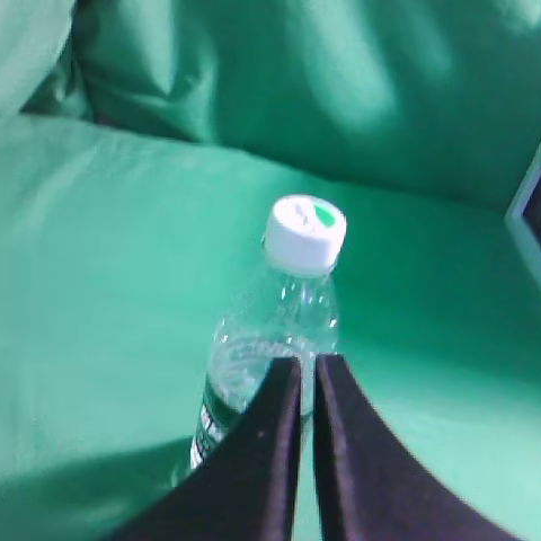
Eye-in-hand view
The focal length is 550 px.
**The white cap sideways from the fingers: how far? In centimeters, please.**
Left: 0.1 cm.

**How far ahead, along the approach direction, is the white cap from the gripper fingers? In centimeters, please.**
Approximately 10.5 cm.

